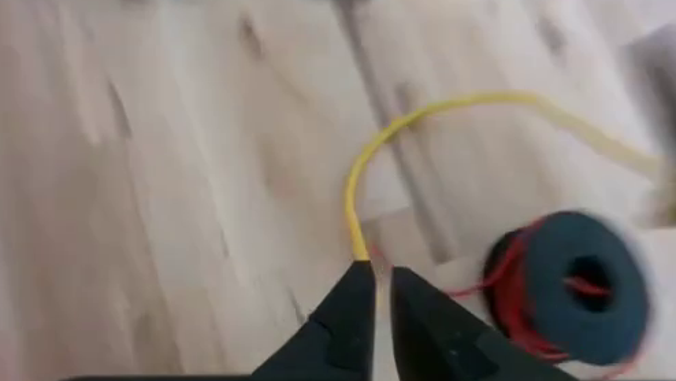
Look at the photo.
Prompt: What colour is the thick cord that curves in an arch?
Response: The thick curved cord is yellow.

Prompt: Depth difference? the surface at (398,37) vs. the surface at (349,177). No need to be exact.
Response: about 37mm

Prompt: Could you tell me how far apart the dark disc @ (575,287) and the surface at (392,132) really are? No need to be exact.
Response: about 112mm

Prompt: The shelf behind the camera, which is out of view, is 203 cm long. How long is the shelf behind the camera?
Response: 203 cm

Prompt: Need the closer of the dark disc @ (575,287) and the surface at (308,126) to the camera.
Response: the dark disc @ (575,287)

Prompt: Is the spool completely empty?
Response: No, it isn't empty.

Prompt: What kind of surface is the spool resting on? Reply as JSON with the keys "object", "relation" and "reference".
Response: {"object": "spool", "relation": "on", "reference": "wooden surface"}

